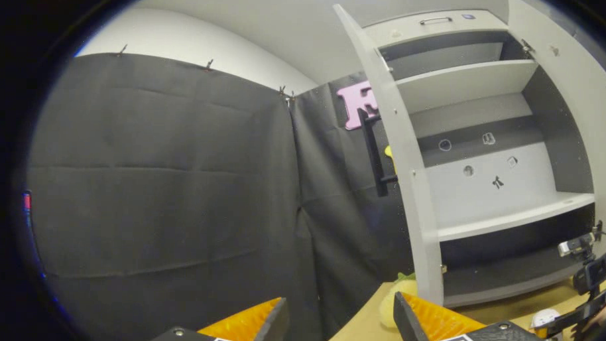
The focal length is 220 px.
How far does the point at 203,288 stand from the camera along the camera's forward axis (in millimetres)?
653

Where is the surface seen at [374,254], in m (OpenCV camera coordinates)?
(0.319, 0.433, 0.856)

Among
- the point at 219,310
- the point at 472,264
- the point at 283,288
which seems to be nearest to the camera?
the point at 472,264

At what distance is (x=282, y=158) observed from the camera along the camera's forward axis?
4.079 feet

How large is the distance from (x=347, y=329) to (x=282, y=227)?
0.682m

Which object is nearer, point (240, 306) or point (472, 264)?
point (472, 264)

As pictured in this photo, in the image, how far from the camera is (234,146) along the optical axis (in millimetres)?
1048

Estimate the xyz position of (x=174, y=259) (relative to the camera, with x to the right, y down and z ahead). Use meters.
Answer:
(-0.506, 0.356, 0.633)

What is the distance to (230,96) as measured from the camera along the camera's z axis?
1151mm

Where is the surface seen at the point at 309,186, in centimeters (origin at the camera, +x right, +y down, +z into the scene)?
(3.7, 9.6, 115.3)

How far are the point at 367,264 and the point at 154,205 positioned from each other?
96.8 cm

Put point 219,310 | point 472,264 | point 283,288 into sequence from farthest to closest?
point 283,288, point 219,310, point 472,264

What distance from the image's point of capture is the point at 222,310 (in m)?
0.653

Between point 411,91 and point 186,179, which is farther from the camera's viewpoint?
point 186,179

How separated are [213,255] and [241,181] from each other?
41.3 centimetres

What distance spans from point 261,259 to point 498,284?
93.3cm

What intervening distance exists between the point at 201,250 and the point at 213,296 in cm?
22.2

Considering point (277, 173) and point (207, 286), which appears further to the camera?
point (277, 173)

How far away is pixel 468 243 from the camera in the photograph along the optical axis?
50.2cm

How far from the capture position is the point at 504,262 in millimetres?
365

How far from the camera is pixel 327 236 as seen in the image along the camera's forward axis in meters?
1.032

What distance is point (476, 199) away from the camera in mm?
517

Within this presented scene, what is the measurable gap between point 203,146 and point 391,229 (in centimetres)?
95.2
